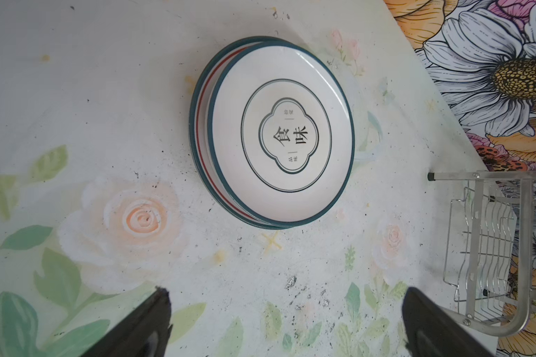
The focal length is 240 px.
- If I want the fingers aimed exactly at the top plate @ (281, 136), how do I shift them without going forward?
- 0.4 centimetres to the left / 0.2 centimetres up.
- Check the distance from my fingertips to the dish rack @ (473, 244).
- 44.7 centimetres.
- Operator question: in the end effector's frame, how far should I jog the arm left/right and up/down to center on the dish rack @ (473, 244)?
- 31.9 centimetres to the right / 20.0 centimetres down.
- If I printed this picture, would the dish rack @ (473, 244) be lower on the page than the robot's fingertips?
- No.
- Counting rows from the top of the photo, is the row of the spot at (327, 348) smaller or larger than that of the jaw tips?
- Larger.
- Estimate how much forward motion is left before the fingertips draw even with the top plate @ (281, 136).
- 18.3 centimetres.
